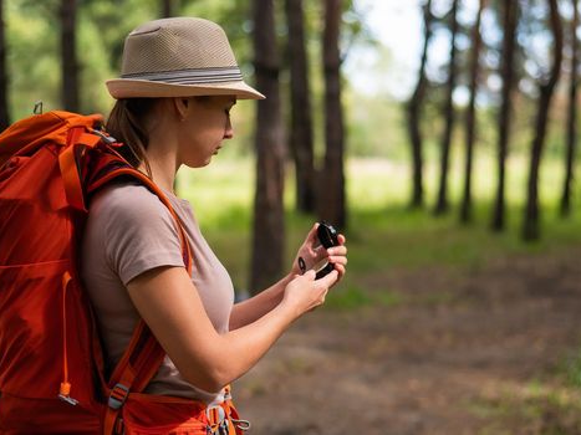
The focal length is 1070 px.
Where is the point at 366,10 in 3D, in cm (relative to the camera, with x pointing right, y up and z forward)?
(225, 615, 3184)

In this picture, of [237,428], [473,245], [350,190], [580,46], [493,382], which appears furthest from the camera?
[350,190]

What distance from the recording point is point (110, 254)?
2.35 m

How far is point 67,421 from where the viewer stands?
2.41 meters

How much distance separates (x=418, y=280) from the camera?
1792cm

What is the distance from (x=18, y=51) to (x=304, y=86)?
78.0 feet

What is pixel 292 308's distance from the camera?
2630 mm

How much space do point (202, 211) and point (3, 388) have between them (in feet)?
95.6

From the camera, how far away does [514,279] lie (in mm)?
17726

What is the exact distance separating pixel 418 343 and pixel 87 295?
1044 centimetres

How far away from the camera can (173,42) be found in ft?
8.30

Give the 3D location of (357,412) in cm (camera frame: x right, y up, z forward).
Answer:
(58, -167, 922)

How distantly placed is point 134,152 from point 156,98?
14 cm

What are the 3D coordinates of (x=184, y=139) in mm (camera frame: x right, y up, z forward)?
(-255, 188, 2599)

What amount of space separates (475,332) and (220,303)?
11.1 metres

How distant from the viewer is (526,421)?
338 inches

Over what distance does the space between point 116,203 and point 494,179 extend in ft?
163

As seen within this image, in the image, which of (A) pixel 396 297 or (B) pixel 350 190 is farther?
(B) pixel 350 190

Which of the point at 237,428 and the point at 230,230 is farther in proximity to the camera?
the point at 230,230

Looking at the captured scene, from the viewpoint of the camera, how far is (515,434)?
8217mm

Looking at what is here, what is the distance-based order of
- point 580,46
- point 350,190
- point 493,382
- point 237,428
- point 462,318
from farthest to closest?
point 350,190
point 580,46
point 462,318
point 493,382
point 237,428

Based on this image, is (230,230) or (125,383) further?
(230,230)

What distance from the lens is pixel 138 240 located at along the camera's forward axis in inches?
91.5
